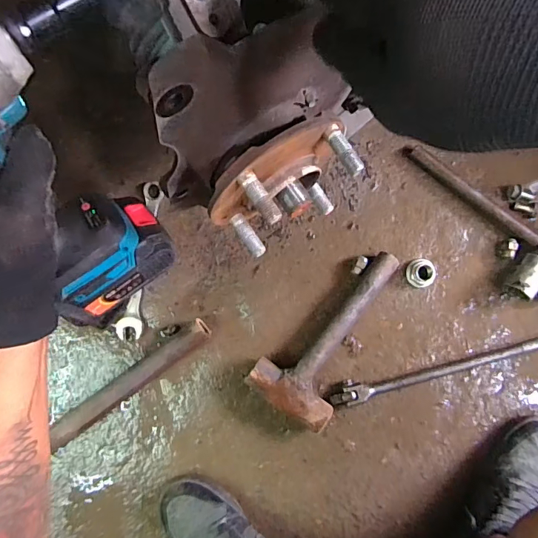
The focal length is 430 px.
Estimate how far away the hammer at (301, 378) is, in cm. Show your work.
Opposite edges: (397, 258), (278, 411)
True span across the line of sight ≈ 27.0 cm
Span in pixels = √((397 - 278)² + (411 - 258)²) = 194 px
Distance from the camera = focal length × true span / span in pixels = 430 × 27.0 / 194 = 59.8 cm
